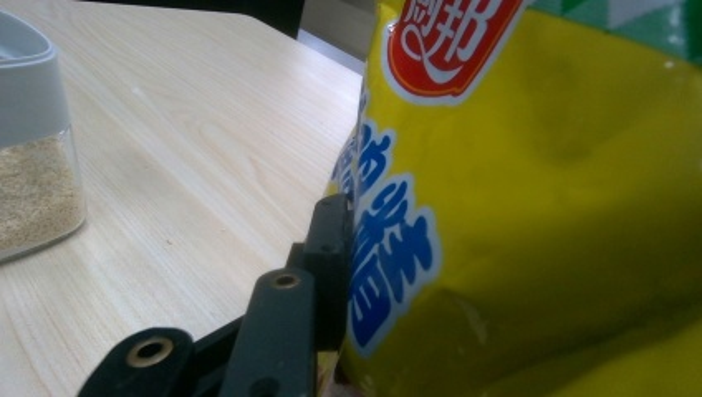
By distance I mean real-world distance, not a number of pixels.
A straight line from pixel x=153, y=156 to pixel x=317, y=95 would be 25.3cm long.
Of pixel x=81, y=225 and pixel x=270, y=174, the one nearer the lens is pixel x=81, y=225.
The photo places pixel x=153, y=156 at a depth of 29.0cm.
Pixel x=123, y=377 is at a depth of 5.4cm.
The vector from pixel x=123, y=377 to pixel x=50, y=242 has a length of 20.2cm.
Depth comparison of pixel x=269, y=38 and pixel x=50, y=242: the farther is pixel x=269, y=38.
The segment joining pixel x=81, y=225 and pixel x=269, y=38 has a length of 51.1cm.
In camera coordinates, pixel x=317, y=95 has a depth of 48.9cm.
